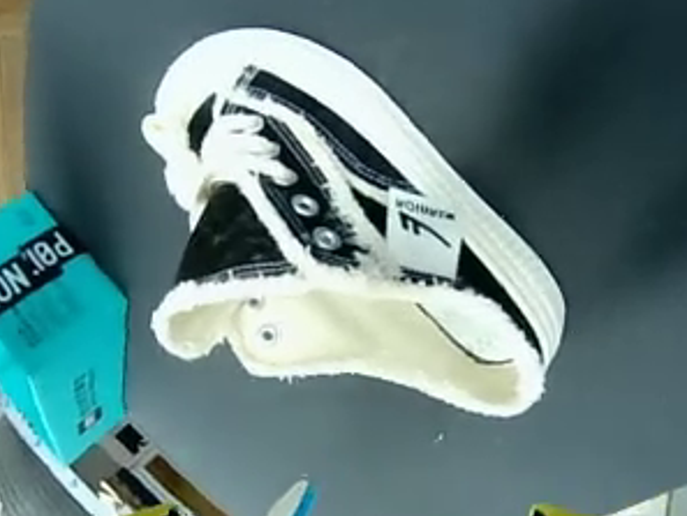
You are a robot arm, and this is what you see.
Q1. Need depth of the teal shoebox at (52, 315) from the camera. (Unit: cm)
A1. 45.0 cm

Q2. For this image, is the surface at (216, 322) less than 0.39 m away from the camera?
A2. yes

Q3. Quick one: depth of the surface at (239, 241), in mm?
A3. 185 mm

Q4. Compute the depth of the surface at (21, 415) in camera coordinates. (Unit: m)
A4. 0.640 m

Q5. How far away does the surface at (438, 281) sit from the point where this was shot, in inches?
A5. 7.6 in

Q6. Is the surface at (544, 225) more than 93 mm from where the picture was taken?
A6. yes

